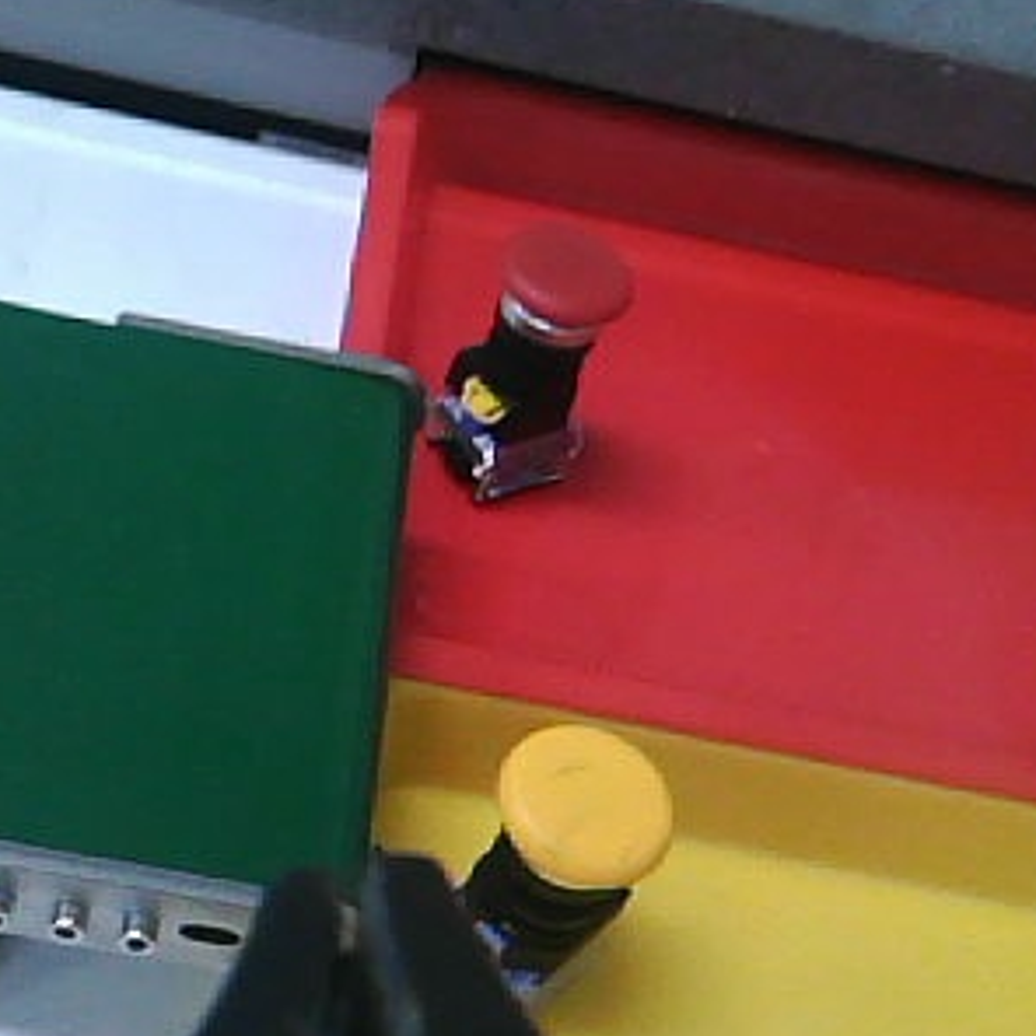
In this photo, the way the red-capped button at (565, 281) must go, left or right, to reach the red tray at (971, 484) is right.
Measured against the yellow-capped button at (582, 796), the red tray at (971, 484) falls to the right in the image.
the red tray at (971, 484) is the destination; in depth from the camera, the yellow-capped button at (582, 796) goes farther
